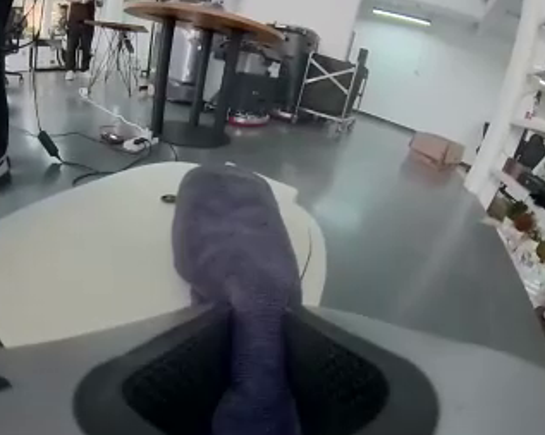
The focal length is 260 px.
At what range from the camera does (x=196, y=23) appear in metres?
1.178

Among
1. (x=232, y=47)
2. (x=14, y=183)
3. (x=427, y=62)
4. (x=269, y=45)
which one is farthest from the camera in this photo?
(x=427, y=62)

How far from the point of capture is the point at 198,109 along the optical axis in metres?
1.765

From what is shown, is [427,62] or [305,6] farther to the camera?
[427,62]

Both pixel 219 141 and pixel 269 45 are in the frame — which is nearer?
pixel 219 141

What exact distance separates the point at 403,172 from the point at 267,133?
3.866 feet

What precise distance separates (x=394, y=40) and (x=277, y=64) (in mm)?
3944

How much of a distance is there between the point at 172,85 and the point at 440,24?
5.121m

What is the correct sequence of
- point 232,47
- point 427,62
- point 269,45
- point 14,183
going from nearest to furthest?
point 14,183, point 232,47, point 269,45, point 427,62

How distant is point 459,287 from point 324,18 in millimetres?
3319

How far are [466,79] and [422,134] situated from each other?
10.180ft

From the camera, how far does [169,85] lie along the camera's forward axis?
2300 mm

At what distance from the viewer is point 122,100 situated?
6.857 feet

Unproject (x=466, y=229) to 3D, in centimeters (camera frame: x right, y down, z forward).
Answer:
(112.3, 10.1, 133.5)

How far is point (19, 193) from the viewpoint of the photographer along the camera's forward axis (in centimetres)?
67.4

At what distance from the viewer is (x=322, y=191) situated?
4.432 feet

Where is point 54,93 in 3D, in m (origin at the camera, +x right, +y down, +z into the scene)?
(-2.170, -1.162, 1.874)

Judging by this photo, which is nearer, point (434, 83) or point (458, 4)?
point (458, 4)

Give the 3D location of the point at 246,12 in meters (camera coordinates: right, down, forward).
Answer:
(-0.342, -2.960, 3.048)

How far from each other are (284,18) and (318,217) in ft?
10.456

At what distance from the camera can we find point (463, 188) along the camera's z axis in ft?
6.841

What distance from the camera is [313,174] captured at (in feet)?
5.027

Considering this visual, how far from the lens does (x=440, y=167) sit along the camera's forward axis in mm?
2449
